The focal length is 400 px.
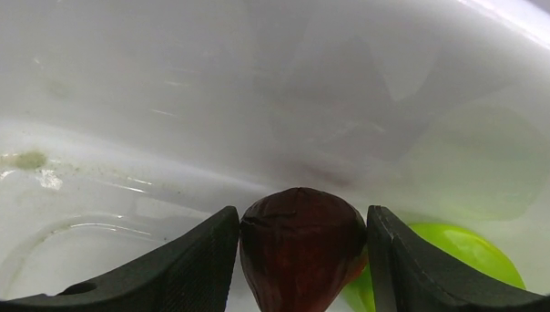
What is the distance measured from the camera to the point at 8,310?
1.77 inches

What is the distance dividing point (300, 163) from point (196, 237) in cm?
7.2

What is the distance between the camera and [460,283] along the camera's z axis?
7.3cm

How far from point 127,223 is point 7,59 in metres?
0.076

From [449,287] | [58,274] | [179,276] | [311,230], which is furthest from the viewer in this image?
[58,274]

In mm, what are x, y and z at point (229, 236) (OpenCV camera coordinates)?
(-15, 27, 134)

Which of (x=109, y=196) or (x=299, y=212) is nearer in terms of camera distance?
(x=299, y=212)

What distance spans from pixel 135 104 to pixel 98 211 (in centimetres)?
4.6

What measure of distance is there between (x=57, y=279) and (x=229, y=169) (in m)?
0.078

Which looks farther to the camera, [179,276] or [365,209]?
[365,209]

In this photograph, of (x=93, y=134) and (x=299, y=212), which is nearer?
(x=299, y=212)

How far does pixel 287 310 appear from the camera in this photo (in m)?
0.119

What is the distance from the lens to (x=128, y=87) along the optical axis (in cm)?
16.3

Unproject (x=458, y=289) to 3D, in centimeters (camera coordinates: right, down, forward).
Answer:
(3.3, 2.4, 6.8)

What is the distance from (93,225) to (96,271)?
0.018m

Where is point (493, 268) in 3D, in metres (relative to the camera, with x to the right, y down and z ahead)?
(0.093, 0.048, 0.156)

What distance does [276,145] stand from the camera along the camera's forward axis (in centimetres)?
16.8

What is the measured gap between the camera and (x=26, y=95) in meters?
0.164

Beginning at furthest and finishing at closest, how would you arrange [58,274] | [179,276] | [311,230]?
[58,274] → [311,230] → [179,276]

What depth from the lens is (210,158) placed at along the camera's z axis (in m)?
0.175

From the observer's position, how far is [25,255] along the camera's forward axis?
0.526 ft

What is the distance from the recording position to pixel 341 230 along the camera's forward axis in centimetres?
12.6

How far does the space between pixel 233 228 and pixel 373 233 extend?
0.048m
